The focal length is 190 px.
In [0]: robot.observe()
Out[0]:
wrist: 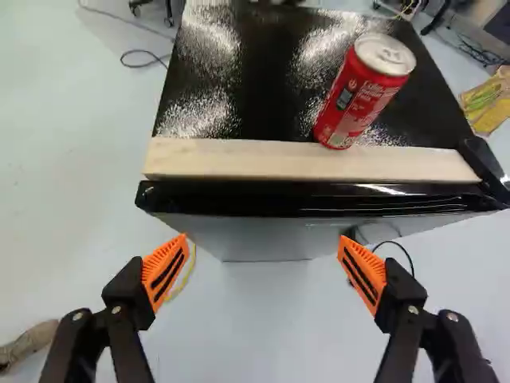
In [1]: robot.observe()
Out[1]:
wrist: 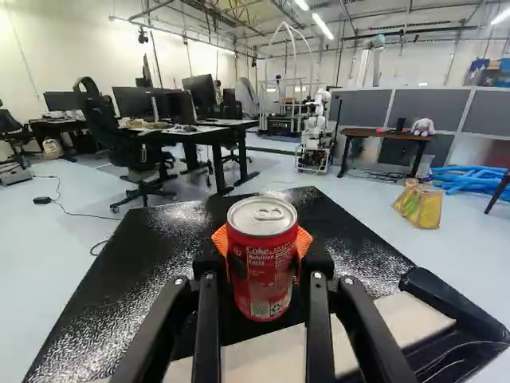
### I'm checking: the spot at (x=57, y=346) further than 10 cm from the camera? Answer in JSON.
{"result": true}

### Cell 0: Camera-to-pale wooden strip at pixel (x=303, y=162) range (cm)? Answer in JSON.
{"result_cm": 23.4}

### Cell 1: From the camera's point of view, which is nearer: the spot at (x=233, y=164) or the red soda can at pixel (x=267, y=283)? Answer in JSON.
{"result": "red soda can at pixel (x=267, y=283)"}

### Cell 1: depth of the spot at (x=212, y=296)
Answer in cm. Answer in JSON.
{"result_cm": 11.4}

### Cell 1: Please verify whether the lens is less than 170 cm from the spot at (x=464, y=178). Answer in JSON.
{"result": false}

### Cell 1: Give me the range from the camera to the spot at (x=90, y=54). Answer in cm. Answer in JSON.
{"result_cm": 411.0}

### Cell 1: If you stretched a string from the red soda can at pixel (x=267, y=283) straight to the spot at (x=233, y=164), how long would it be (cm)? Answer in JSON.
{"result_cm": 341.3}

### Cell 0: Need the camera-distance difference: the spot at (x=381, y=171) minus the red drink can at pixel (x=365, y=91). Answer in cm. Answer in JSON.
{"result_cm": 7.4}

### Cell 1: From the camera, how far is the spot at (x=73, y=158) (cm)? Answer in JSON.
{"result_cm": 376.7}

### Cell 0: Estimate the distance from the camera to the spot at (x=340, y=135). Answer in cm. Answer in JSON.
{"result_cm": 21.9}

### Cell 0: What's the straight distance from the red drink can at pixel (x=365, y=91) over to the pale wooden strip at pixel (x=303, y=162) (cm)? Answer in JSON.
{"result_cm": 9.4}

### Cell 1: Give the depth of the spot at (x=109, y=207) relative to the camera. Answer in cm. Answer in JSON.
{"result_cm": 208.7}

